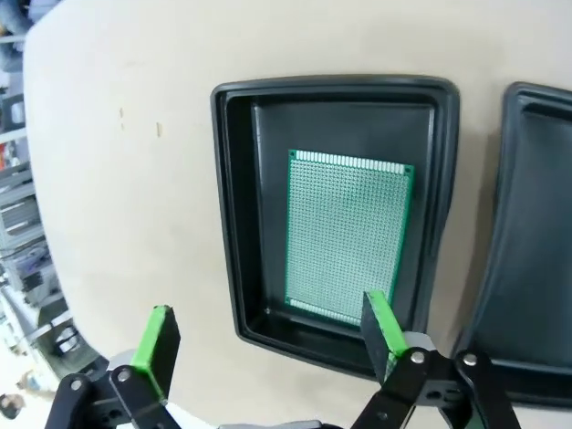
**How far is the thin green perforated circuit board at [348, 235] from where the picture was taken? Measure in cm. Roughly is fine. Don't use digits.**
Twenty-one centimetres

**How far is the point at [487, 236] from where the picture was taken? Measure in cm. Roughly is fine. Don't use digits.**
Seventeen centimetres

**How far is the shallow black plastic tray at [232, 204] from where the picture was taken? Measure in cm. Roughly is fine. Don't use digits.**
Twenty-one centimetres

**How far is the point at [271, 314] from where the picture was taken? Measure in cm. Roughly is fine. Don't use digits.**
Twenty-six centimetres

**How far is the point at [197, 270] from where the picture was taken? Measure in cm. Roughly is fine. Don't use digits.**
Twenty-nine centimetres

**How far is the point at [540, 101] from where the picture was taken? Measure in cm. Roughly is fine. Don't use digits.**
Eleven centimetres

**Depth comparison between the point at [40, 343] and the point at [286, 79]: which is farther?**
The point at [40, 343]

**Find the depth of the point at [194, 121]. Measure in cm. Roughly is fine. Don't use digits.**
Twenty-four centimetres

